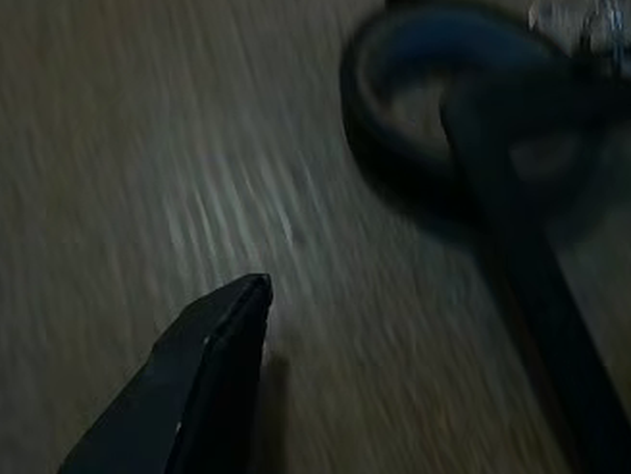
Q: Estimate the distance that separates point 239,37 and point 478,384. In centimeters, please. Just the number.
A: 8.3
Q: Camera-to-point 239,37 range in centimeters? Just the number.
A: 15.5
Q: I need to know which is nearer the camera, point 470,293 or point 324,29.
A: point 470,293
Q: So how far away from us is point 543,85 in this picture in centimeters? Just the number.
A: 11.9
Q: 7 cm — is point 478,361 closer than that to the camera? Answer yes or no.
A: No.
